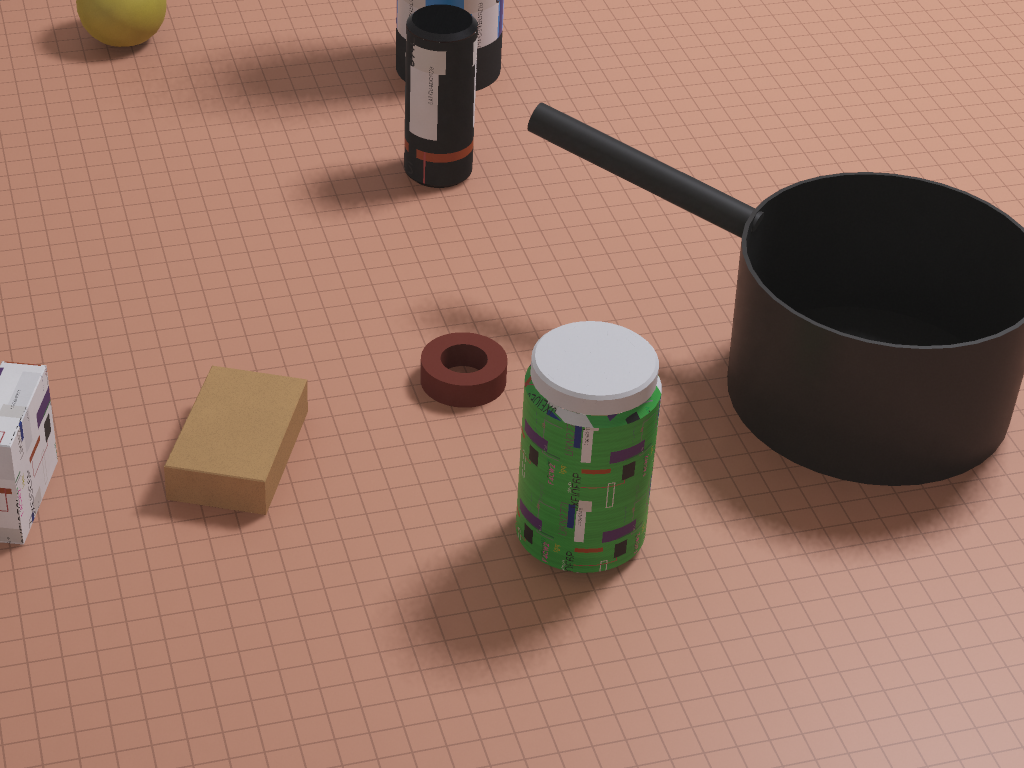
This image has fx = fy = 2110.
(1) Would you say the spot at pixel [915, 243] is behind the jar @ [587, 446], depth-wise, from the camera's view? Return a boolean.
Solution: True
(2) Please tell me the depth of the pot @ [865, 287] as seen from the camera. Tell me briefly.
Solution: Depth: 1.51 m.
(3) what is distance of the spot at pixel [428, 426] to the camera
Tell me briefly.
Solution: 1.40 m.
